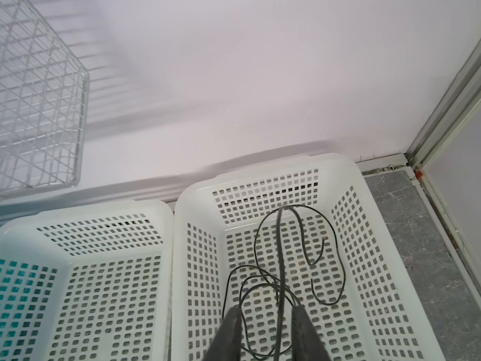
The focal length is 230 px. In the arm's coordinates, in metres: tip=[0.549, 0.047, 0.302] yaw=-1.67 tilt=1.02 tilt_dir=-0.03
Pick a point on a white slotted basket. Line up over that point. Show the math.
White slotted basket: at (55, 331)
Going straight down, the gripper lands at: (287, 333)
Offset right in the picture ≈ -0.353 m
Offset up in the picture ≈ 0.007 m
Picture right, in the arm's axes = (cos(yaw), sin(yaw)) = (cos(-1.67), sin(-1.67)) = (-0.099, -0.995)
Picture up, in the arm's axes = (-sin(yaw), cos(yaw)) = (0.995, -0.099)
Move = offset right × picture right + offset up × picture up = -0.353 × (-0.099, -0.995) + 0.007 × (0.995, -0.099) = (0.042, 0.351) m
Target = tip + move = (0.549, 0.047) + (0.042, 0.351) = (0.591, 0.398) m
Distance to move = √(0.042² + 0.351²) = 0.354 m
Lined up to begin with (within 0.02 m)? 0.354 ≥ 0.02, so no
